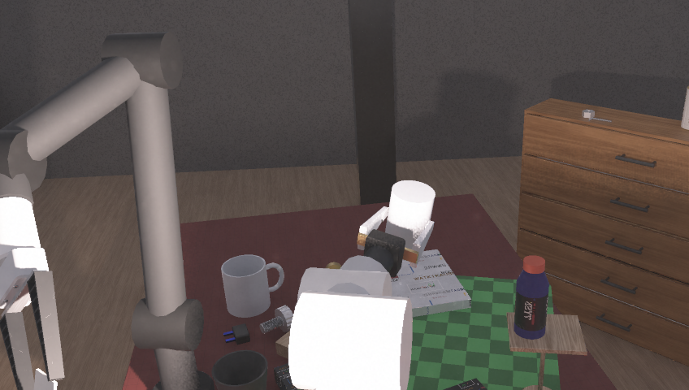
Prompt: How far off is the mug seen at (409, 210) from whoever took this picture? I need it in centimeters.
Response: 102 cm

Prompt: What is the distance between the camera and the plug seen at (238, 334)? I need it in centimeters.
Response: 121 cm

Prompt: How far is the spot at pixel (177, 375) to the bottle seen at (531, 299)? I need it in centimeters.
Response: 55 cm

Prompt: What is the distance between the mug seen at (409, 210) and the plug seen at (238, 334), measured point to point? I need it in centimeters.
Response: 42 cm

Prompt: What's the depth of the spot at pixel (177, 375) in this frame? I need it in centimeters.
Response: 101 cm

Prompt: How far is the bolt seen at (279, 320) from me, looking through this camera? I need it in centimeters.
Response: 122 cm

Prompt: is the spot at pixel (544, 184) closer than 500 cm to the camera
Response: yes

